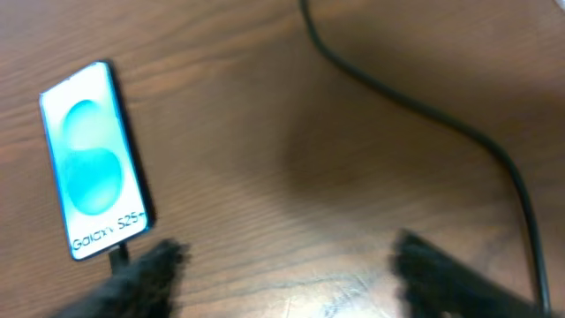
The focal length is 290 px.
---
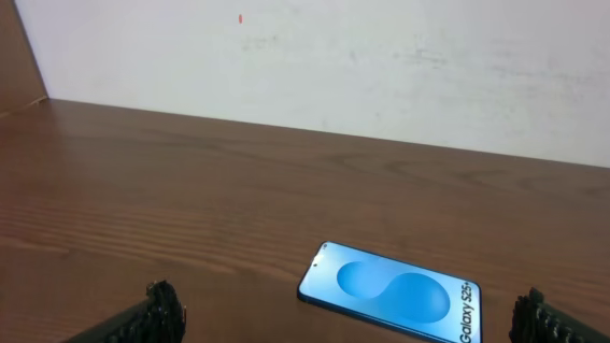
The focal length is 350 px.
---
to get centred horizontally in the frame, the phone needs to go left.
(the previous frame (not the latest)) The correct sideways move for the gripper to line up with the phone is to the left.
